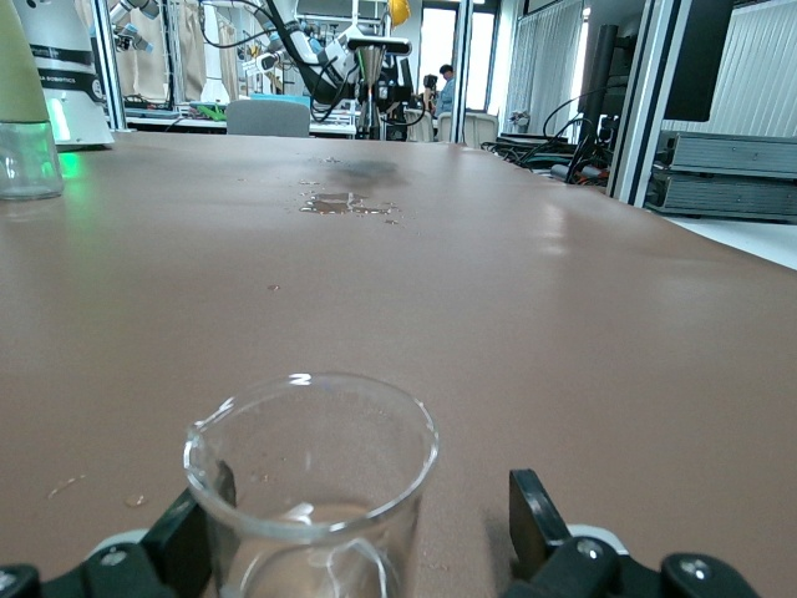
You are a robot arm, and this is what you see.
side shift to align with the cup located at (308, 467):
Left: 2.3 cm.
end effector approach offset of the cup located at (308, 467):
1.1 cm.
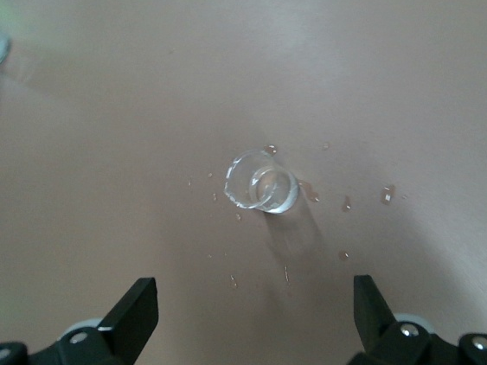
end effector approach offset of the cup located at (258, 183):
18.0 cm.
